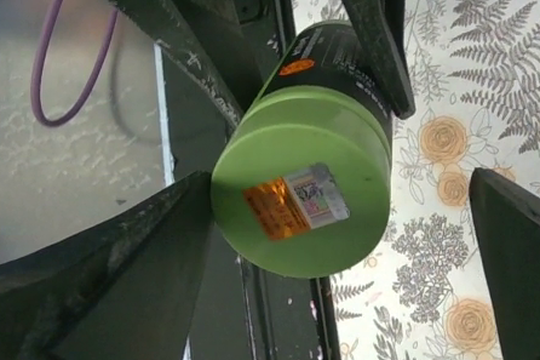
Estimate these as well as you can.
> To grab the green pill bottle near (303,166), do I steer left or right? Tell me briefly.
Easy: left.
